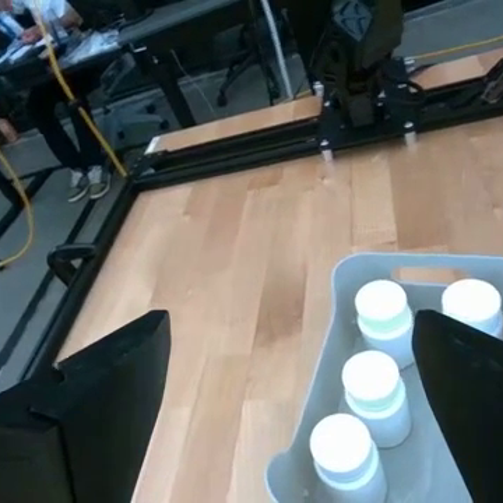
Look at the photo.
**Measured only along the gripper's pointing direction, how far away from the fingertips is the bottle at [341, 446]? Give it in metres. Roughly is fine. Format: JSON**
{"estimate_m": 0.11}

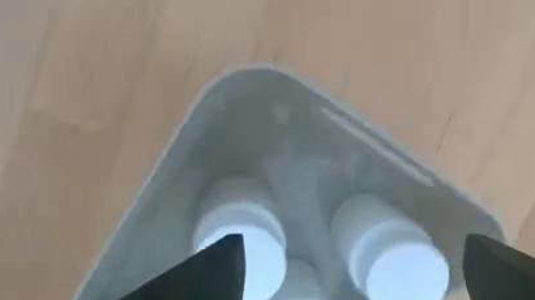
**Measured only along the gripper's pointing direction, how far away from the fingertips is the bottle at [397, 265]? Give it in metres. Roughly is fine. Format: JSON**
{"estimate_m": 0.05}

